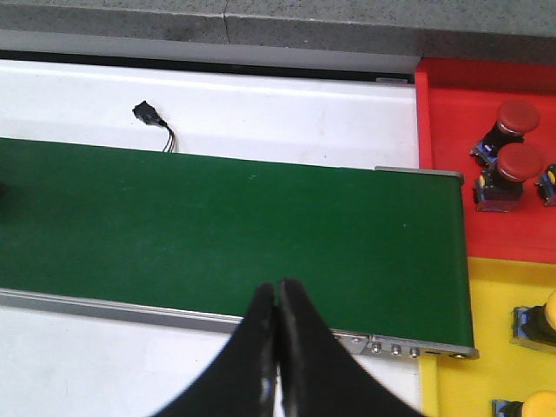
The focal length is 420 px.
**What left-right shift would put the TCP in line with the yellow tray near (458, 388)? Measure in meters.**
0.149 right

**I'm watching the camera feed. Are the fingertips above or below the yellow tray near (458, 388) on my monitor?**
above

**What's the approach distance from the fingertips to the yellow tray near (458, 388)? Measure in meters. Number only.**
0.178

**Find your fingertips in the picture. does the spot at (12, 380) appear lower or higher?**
lower

